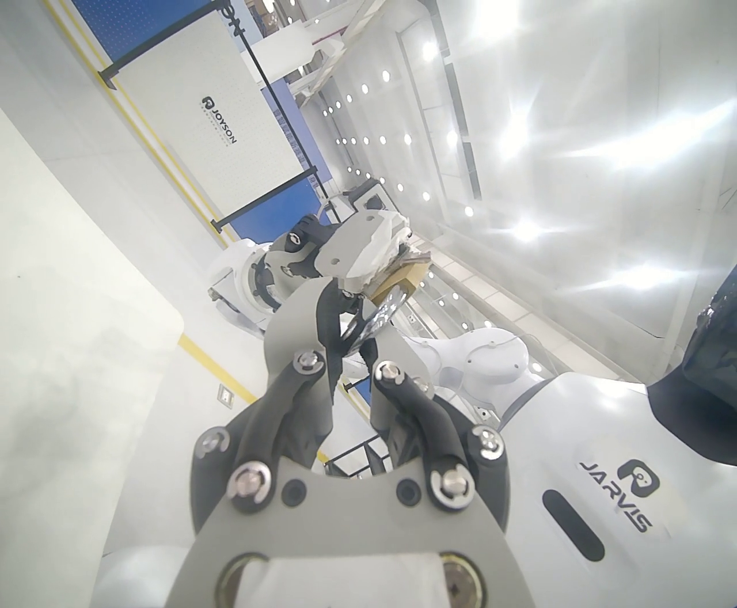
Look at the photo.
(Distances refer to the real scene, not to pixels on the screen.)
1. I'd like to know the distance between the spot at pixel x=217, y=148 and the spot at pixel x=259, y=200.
0.56 m.
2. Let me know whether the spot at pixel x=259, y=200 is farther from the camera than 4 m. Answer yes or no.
No.
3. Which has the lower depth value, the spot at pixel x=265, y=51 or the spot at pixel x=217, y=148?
The spot at pixel x=217, y=148.
